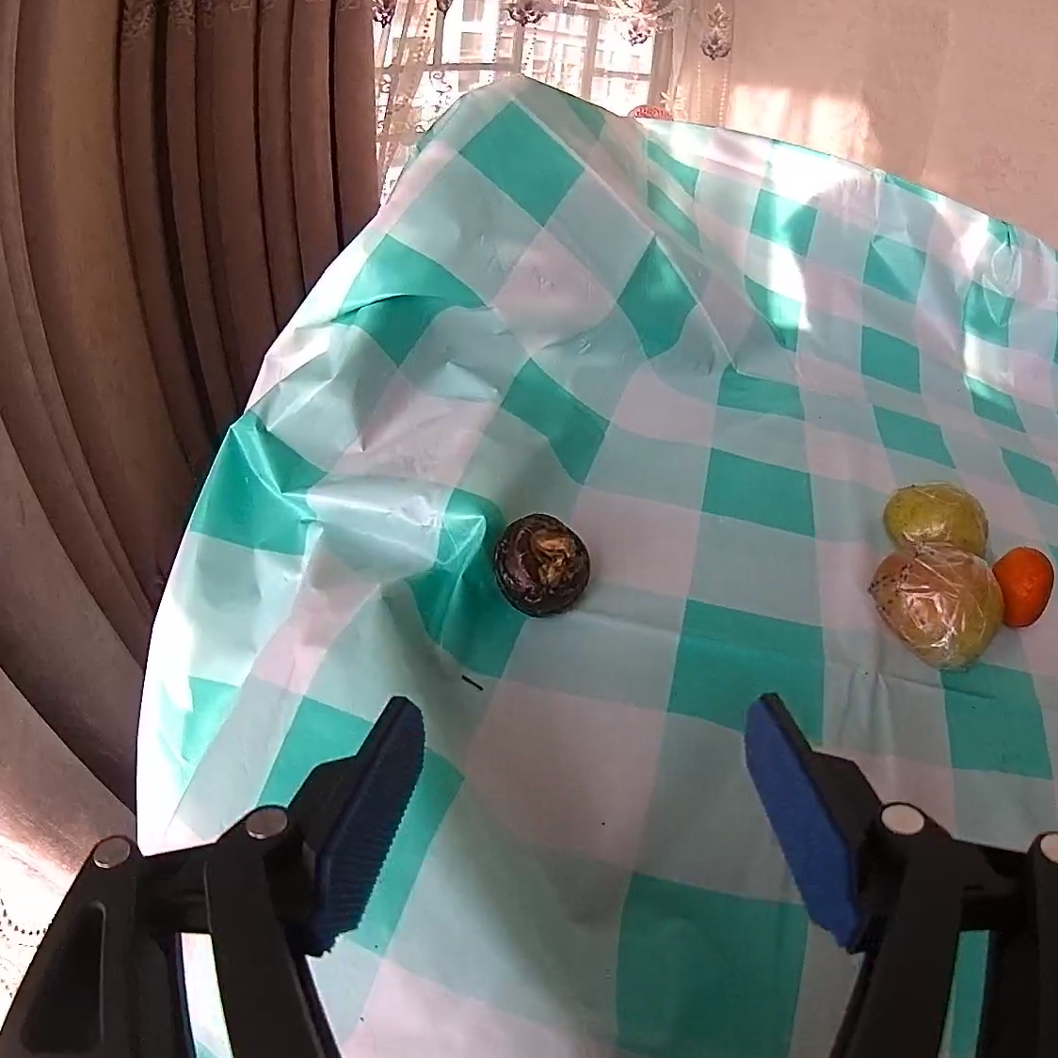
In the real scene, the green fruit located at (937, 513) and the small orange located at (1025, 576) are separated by 5.6 centimeters, point to point.
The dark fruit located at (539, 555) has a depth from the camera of 20.6 centimeters.
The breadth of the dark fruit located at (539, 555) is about 3.5 centimeters.
